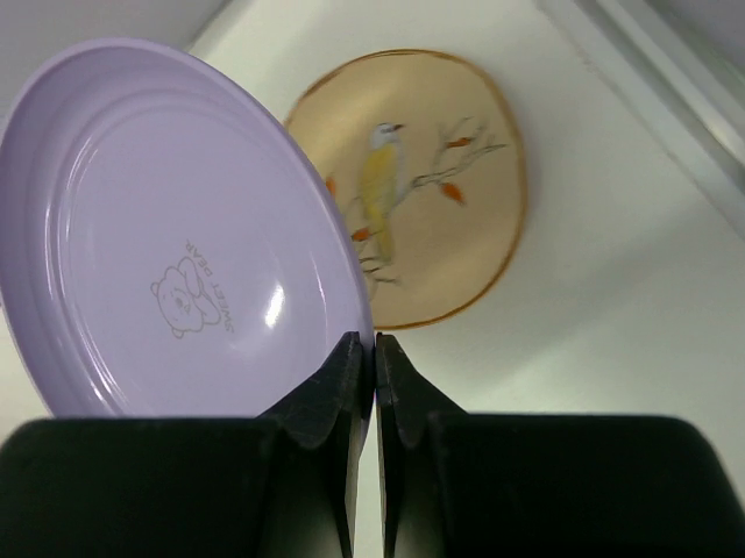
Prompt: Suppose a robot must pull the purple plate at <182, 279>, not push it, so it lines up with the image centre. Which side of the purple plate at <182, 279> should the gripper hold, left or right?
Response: right

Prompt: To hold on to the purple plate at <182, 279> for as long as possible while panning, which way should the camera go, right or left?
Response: left

